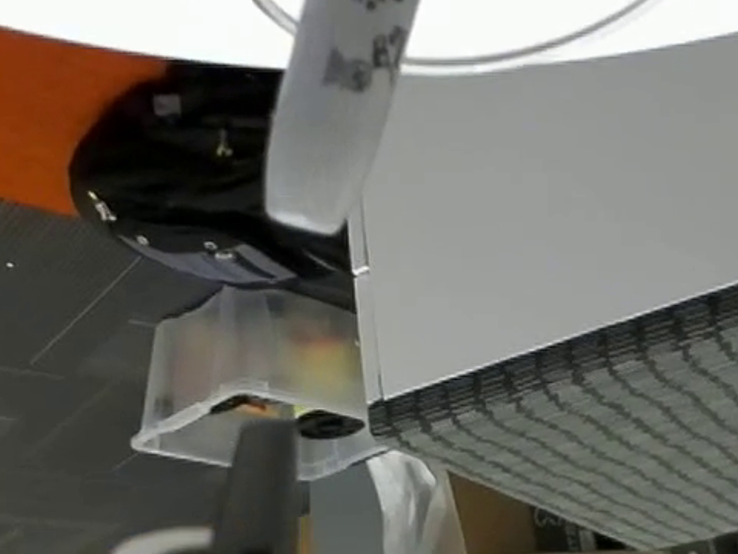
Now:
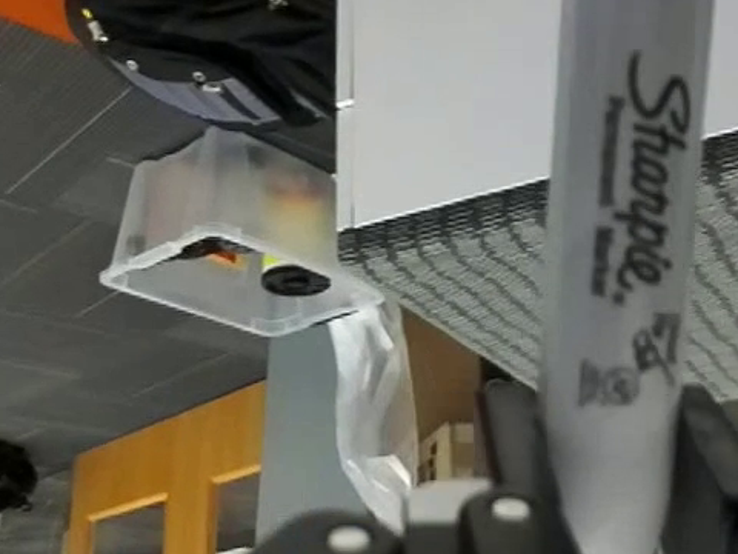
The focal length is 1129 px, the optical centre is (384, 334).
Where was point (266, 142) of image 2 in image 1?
[285, 290]
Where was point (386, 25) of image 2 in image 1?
[393, 187]
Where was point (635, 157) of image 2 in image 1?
moved
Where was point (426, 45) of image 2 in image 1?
[436, 205]
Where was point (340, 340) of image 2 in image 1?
[380, 478]
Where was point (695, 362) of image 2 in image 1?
out of view
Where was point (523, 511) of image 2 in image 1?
on the gripper
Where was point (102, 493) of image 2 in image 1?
out of view
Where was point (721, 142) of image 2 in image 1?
out of view
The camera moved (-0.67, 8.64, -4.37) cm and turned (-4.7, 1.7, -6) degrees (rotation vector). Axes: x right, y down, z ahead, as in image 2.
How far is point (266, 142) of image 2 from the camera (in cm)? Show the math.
Match in image 1: (285, 290)
Lens distortion: small
With the camera's turn undone = (285, 290) rotated by (4.7, -1.7, 6) degrees = (260, 185)
Disparity in y = 185 − 142 = 43 px
Pixels from centre = 185 − 334 = -149 px
Depth = (focal length × move down − pixels from centre × move ahead) ÷ disparity = (1129 × 8.64 − (-149) × (-4.37)) ÷ 43 = (9754.56 − 651.13) ÷ 43 = 9103.43 ÷ 43 = 211.7 cm
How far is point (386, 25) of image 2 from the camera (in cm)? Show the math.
Match in image 1: (393, 187)
Lens distortion: small
With the camera's turn undone = (393, 187) rotated by (4.7, -1.7, 6) degrees = (380, 92)
Disparity in y = 92 − 25 = 67 px
Pixels from centre = 92 − 334 = -242 px
Depth = (focal length × move down − pixels from centre × move ahead) ÷ disparity = (1129 × 8.64 − (-242) × (-4.37)) ÷ 67 = (9754.56 − 1057.54) ÷ 67 = 8697.02 ÷ 67 = 129.8 cm
